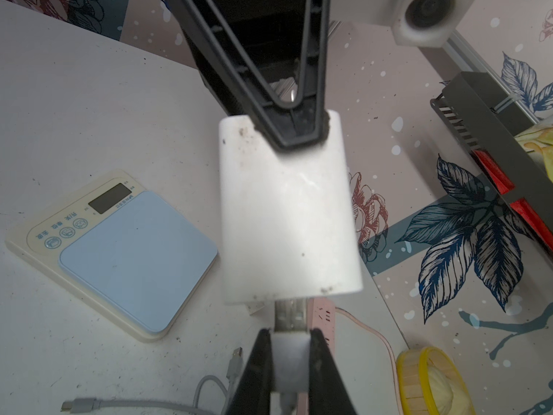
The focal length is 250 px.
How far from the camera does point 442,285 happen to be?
57.1cm

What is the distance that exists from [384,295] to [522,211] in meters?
0.379

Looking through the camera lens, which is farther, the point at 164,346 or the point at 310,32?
the point at 164,346

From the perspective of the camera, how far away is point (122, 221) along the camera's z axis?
299 millimetres

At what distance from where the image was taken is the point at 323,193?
78 mm

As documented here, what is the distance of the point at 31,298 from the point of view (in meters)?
0.249

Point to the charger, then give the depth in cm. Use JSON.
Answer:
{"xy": [286, 211], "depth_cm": 7.7}

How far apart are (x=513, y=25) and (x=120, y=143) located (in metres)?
0.739

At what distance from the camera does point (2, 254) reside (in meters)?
0.252

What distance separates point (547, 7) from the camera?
0.415 m

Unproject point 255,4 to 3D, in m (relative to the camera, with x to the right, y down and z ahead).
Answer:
(-0.008, -0.073, 0.094)

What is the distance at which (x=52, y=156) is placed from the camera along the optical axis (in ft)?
1.047

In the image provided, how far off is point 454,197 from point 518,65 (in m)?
0.263

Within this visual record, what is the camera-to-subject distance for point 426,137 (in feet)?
1.889

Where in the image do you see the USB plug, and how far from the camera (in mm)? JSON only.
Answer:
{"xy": [290, 315], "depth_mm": 85}

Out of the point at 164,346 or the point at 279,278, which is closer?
the point at 279,278

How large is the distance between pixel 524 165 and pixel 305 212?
432 mm

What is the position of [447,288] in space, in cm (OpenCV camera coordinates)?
(40.3, 17.7, 56.6)

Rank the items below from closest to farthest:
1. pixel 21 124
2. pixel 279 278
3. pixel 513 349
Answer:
pixel 279 278 → pixel 21 124 → pixel 513 349
